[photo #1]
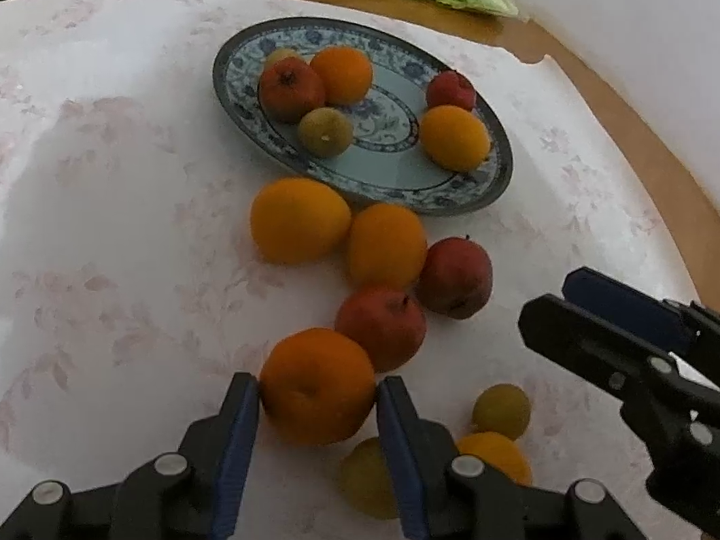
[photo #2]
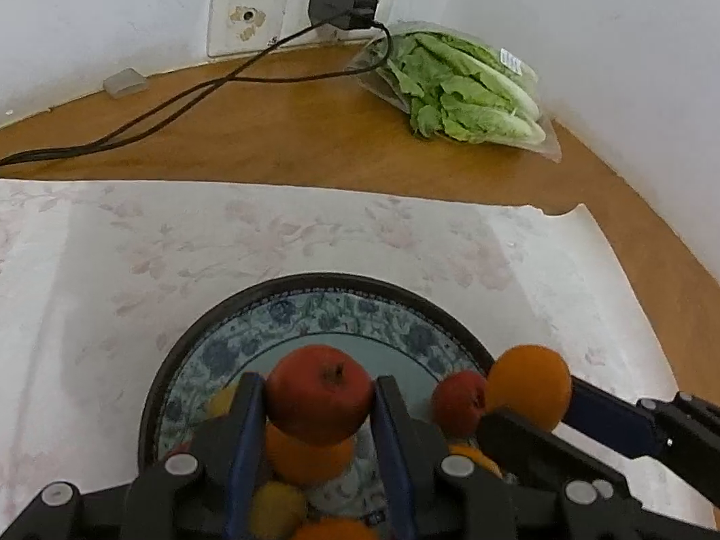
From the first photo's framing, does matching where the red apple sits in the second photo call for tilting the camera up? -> Yes
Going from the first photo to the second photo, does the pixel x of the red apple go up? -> No
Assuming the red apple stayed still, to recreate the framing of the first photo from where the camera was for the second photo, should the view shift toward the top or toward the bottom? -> Toward the bottom
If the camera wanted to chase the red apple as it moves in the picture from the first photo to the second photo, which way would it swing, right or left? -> Left
